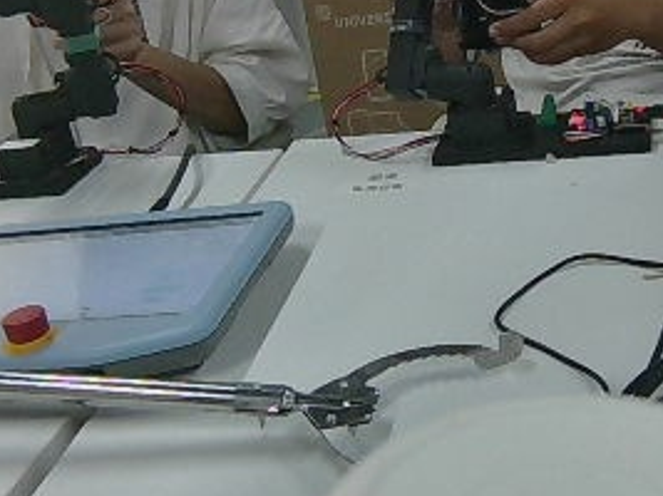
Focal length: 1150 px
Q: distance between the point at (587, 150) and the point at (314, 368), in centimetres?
Approx. 36.9cm.
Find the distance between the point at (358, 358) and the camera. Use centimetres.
Approx. 77.3cm.
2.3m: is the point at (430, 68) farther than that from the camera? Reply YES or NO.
NO.
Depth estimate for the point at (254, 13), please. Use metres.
Approx. 1.462m.
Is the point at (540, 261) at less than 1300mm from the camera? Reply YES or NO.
YES.
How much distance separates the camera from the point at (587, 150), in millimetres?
Approx. 1003mm.
